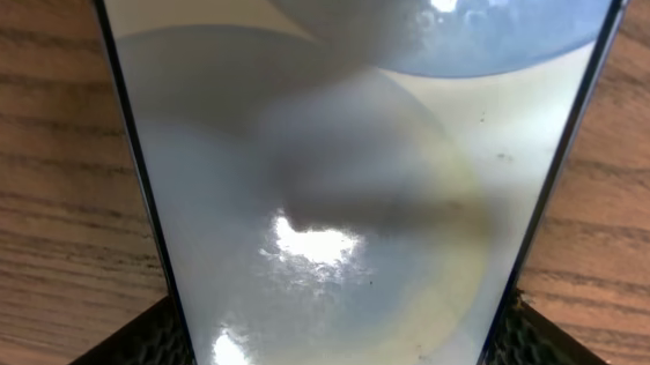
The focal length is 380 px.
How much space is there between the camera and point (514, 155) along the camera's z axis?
67 millimetres

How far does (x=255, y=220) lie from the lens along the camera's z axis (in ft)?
0.240

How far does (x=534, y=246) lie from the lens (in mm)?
87

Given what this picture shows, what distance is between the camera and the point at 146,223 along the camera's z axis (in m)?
0.084

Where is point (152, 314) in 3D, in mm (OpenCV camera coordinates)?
(-37, 29, 80)

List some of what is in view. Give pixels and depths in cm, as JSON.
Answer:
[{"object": "phone", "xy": [357, 149], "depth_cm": 6.6}]

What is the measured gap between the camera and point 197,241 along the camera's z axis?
7.6 centimetres

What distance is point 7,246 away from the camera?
8.7 cm

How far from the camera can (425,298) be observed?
0.083 meters

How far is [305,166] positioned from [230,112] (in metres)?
0.016

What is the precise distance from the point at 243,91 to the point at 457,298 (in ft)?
0.207

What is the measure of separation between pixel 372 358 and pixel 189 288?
0.157 feet

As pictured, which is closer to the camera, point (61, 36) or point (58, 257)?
point (61, 36)

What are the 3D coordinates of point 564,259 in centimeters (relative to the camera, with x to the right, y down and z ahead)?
(5.7, 1.8, 8.9)

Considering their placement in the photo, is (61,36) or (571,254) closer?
(61,36)

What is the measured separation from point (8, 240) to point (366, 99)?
88mm

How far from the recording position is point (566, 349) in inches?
2.75

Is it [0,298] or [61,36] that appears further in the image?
[0,298]
